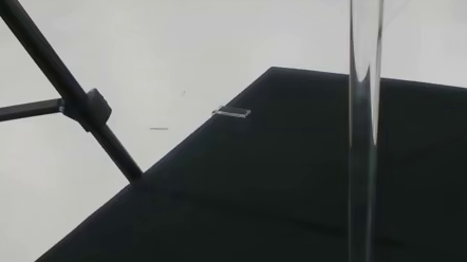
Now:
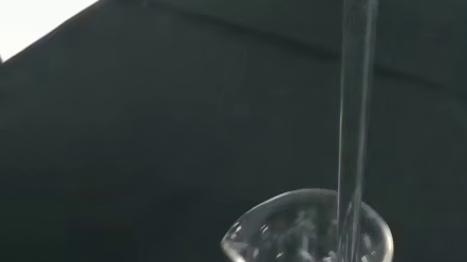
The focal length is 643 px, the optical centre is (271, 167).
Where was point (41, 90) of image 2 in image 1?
out of view
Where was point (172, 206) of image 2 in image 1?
out of view
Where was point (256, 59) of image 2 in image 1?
[275, 243]
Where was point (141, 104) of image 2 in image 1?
out of view
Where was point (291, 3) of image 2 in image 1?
[297, 187]
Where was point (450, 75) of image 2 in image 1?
[458, 248]
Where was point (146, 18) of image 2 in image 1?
[164, 209]
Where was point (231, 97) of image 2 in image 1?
out of view
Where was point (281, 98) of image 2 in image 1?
out of view
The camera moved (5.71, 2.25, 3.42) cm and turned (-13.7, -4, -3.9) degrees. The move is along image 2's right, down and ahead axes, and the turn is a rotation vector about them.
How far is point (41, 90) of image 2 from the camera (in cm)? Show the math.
Match in image 1: out of view, so can't triangulate
Depth by eye ≈ 52.9 cm
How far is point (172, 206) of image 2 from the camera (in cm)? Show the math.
Match in image 1: out of view, so can't triangulate
Depth by eye ≈ 42.8 cm
